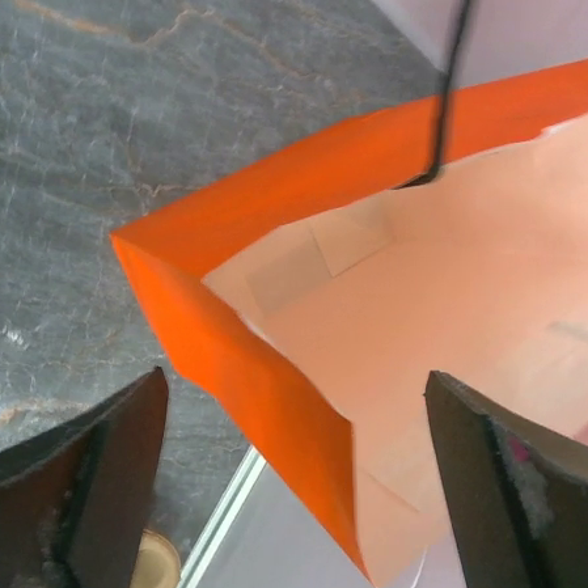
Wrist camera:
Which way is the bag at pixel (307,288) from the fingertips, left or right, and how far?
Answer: Right: 0.7 cm
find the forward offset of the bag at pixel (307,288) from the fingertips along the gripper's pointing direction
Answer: About 20.2 cm
